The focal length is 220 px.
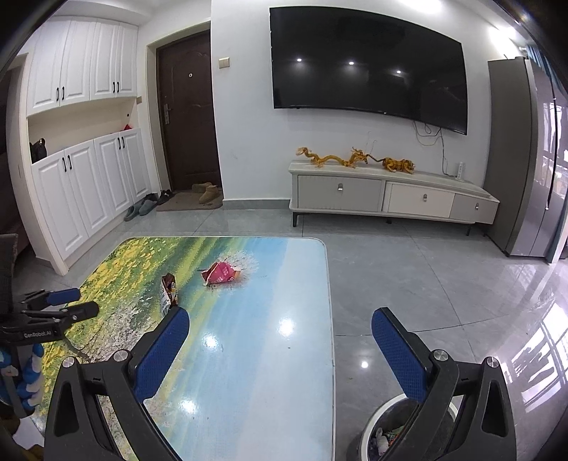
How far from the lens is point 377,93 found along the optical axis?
3.660 feet

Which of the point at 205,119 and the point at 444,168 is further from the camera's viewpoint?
the point at 205,119

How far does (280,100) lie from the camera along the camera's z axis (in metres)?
1.240

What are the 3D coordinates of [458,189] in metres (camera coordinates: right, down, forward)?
(1.309, -0.424, 1.169)

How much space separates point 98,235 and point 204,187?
1238 millimetres

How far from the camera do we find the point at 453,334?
67.2cm

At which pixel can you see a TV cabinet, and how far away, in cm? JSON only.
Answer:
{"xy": [390, 195], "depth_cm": 130.1}

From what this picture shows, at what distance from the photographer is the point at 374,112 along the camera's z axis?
3.997ft

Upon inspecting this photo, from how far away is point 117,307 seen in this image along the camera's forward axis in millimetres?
322

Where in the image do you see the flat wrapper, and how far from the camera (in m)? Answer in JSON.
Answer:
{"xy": [168, 289], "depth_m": 0.324}

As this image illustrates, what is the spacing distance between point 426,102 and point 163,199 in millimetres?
2655

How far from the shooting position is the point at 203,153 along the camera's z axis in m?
2.150

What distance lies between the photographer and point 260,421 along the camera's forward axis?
0.183 m

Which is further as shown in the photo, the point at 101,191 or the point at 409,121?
the point at 101,191

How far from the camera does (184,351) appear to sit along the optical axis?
0.261m

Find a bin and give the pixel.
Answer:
(387, 429)

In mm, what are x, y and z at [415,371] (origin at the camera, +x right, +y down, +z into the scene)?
(53, 48, 63)

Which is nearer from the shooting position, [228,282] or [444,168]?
[228,282]

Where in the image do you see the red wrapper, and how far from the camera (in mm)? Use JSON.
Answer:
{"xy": [220, 273], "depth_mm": 367}

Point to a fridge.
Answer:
[525, 159]

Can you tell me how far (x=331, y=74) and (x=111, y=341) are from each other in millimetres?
1675

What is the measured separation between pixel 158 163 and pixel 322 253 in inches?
95.60
